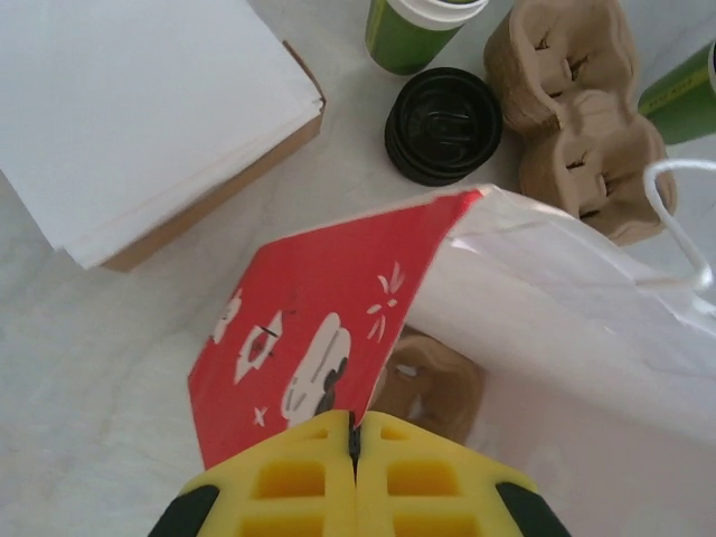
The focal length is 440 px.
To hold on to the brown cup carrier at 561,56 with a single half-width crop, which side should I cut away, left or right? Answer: left
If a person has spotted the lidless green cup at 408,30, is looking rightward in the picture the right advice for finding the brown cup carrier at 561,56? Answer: yes
